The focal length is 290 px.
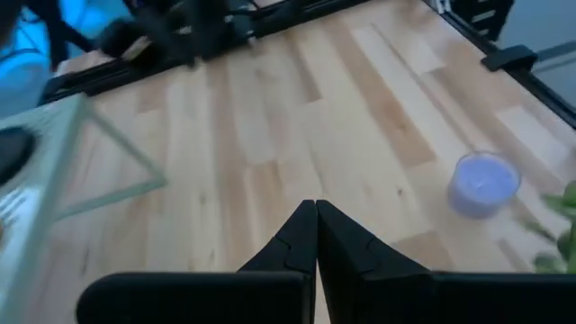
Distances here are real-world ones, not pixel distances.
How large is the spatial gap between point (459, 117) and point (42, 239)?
16.54 inches

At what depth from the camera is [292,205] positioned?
333mm

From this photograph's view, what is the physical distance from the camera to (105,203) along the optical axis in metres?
0.401

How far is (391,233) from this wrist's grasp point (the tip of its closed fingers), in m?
0.207

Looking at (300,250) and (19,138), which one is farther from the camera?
(19,138)

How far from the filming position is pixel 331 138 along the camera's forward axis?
1.240ft

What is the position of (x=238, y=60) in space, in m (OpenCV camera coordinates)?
(-0.095, -0.192, 0.533)

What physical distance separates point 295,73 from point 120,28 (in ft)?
0.858

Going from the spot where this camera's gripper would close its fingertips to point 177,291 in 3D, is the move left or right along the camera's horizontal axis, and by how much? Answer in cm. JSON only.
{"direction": "left", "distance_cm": 2.4}

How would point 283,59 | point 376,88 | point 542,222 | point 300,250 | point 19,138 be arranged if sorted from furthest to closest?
point 283,59
point 376,88
point 542,222
point 19,138
point 300,250

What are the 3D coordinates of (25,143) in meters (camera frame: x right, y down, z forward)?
(-0.220, -0.018, 0.240)

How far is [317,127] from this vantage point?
1.297 feet

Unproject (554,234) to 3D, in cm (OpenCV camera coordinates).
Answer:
(23.5, 6.1, 25.6)

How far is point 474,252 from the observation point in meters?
0.262

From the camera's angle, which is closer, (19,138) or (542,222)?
(19,138)

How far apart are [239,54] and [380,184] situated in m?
0.373

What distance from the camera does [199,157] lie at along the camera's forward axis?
41.2cm

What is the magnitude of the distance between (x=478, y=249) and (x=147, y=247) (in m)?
0.351

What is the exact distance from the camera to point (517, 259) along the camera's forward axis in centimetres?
25.1

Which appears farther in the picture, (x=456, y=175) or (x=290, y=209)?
(x=290, y=209)

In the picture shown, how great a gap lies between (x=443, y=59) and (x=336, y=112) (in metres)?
0.176

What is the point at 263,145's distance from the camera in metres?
0.398

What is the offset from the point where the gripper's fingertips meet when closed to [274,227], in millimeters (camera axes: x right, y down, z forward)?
(-28, 49, 213)

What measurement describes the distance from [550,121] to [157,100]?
0.568 m

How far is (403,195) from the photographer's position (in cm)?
31.0

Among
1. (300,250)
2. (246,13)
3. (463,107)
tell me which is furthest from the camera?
(246,13)

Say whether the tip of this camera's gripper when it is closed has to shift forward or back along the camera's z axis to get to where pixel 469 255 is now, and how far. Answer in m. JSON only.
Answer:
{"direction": "forward", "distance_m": 0.152}
